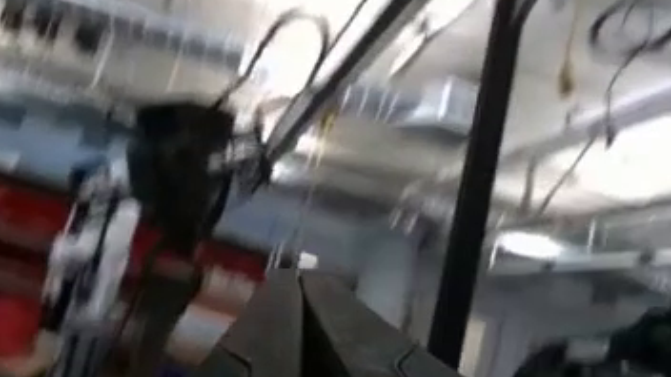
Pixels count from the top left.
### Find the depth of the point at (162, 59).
Its depth is about 4.486 metres.

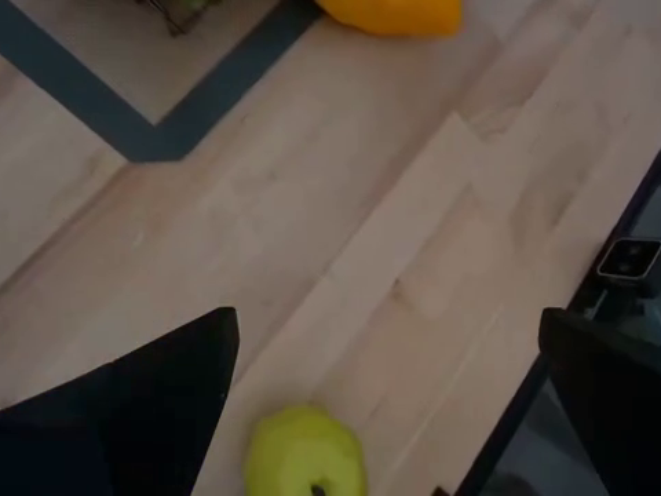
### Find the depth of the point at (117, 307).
Its depth is about 0.270 metres.

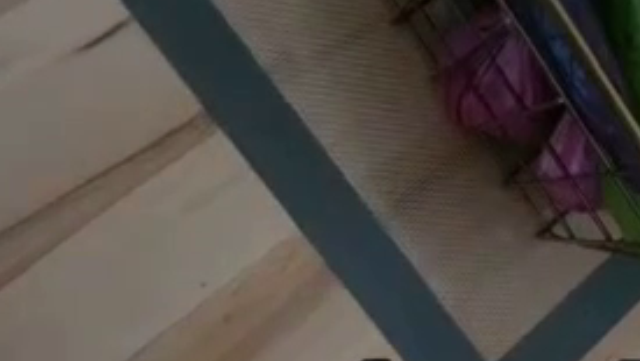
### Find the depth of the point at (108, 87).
Its depth is about 0.276 metres.

